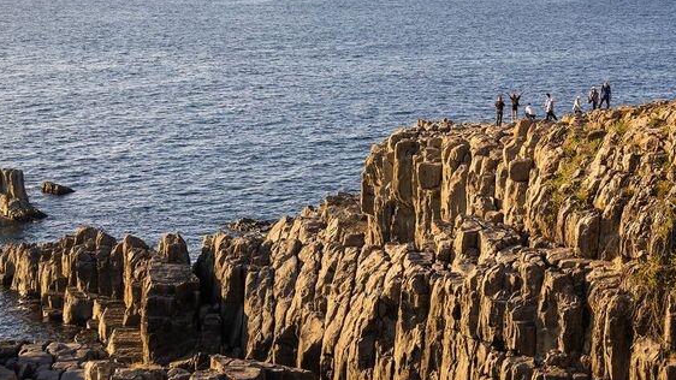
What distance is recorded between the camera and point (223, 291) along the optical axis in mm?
71007

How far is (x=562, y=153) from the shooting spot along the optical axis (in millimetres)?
62743

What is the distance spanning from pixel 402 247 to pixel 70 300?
24.8m

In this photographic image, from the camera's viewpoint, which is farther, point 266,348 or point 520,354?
point 266,348

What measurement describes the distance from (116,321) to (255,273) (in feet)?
34.1

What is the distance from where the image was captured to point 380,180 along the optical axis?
71073 millimetres

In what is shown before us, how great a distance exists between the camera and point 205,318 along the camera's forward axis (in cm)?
7061

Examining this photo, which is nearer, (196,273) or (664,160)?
(664,160)

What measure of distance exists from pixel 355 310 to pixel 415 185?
9217 mm

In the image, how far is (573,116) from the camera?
236 feet

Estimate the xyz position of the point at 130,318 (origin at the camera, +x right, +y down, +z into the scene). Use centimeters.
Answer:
(-1217, 752, 7401)

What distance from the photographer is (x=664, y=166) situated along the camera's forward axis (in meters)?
57.5

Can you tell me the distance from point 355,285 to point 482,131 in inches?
520

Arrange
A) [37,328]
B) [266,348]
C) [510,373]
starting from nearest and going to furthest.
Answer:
[510,373], [266,348], [37,328]

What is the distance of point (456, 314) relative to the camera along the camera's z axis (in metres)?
57.4

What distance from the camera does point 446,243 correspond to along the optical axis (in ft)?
203

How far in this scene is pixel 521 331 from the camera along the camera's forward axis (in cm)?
5445

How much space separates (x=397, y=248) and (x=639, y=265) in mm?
14818

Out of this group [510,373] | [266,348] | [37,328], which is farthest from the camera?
[37,328]

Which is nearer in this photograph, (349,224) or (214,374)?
(214,374)

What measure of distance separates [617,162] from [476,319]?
10.5 meters

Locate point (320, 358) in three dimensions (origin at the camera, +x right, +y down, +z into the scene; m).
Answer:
(-0.89, 8.61, 64.06)

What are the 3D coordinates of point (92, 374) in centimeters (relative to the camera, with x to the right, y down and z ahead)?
(-804, 604, 4123)
